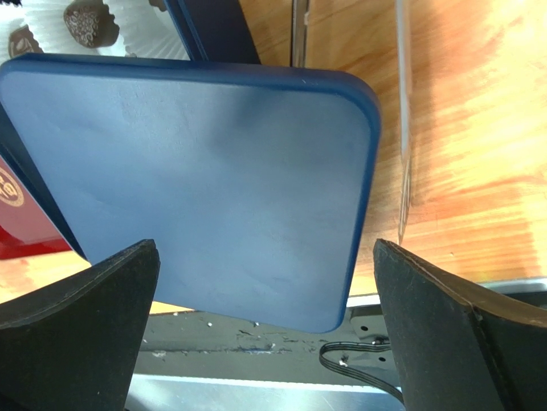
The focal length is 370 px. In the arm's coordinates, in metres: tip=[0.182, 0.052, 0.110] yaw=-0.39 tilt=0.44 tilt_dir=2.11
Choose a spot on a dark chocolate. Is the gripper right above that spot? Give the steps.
Dark chocolate: pixel (89, 19)
Going straight down, the gripper lands at: (291, 198)
Error right in the image ~ -0.138 m
Error up in the image ~ 0.067 m
Image right, in the arm's axes = (cos(yaw), sin(yaw)) = (cos(-0.39), sin(-0.39)) = (0.925, -0.380)
Image up, in the arm's axes = (-sin(yaw), cos(yaw)) = (0.380, 0.925)
Move = error right * image right + error up * image up = -0.138 * (0.925, -0.380) + 0.067 * (0.380, 0.925) = (-0.102, 0.114) m
Target = tip + move = (0.182, 0.052) + (-0.102, 0.114) = (0.080, 0.166) m
Length of the move = sqrt((-0.102)**2 + 0.114**2) = 0.153 m
Lined up (within 0.02 m)? 0.153 >= 0.02, so no
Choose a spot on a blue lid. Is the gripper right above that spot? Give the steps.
Blue lid: pixel (208, 157)
Going straight down, the gripper lands at: (291, 198)
Error right in the image ~ -0.040 m
Error up in the image ~ 0.018 m
Image right, in the arm's axes = (cos(yaw), sin(yaw)) = (cos(-0.39), sin(-0.39)) = (0.925, -0.380)
Image up, in the arm's axes = (-sin(yaw), cos(yaw)) = (0.380, 0.925)
Move = error right * image right + error up * image up = -0.040 * (0.925, -0.380) + 0.018 * (0.380, 0.925) = (-0.030, 0.032) m
Target = tip + move = (0.182, 0.052) + (-0.030, 0.032) = (0.152, 0.084) m
Length of the move = sqrt((-0.030)**2 + 0.032**2) = 0.044 m
Lined up (within 0.02 m)? 0.044 >= 0.02, so no
